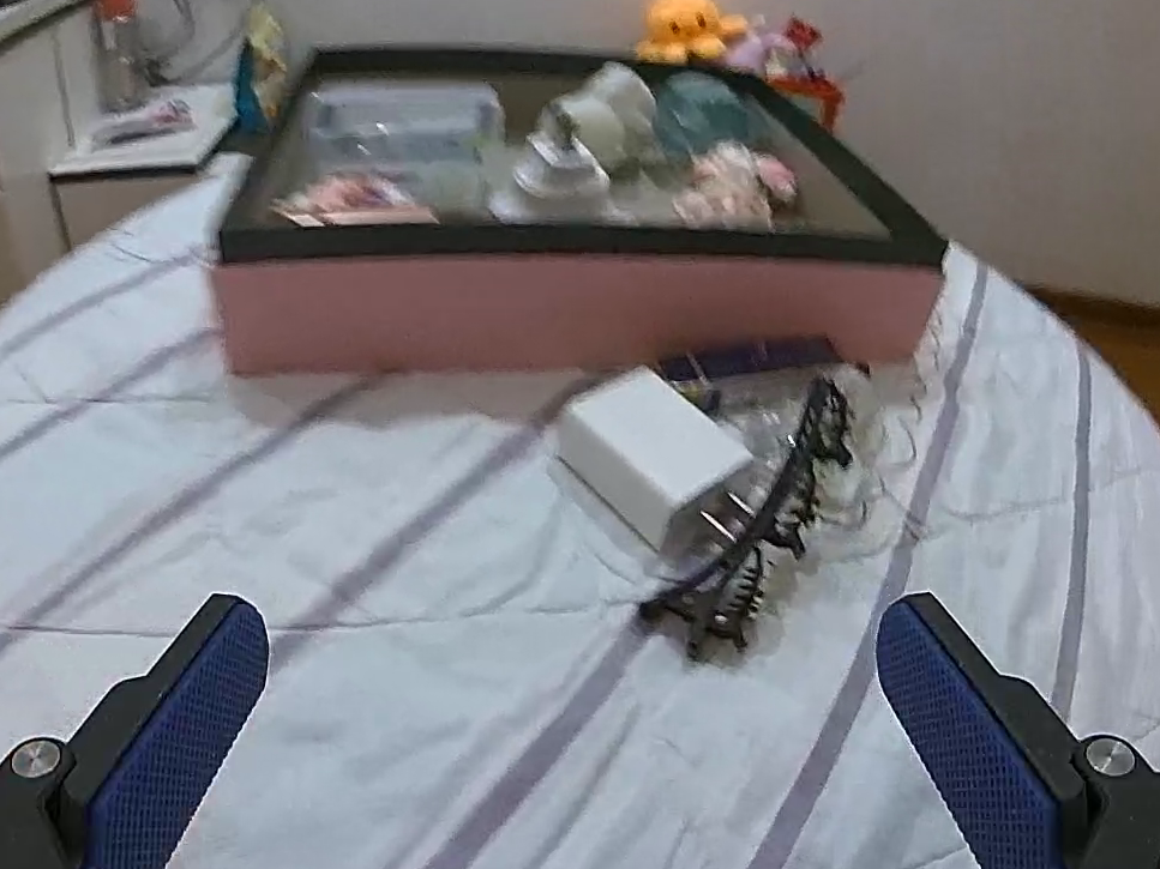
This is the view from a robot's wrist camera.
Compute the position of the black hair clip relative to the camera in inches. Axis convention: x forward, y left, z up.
7.8, -2.1, -1.9

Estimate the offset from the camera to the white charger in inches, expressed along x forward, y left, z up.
8.5, -1.0, -0.8

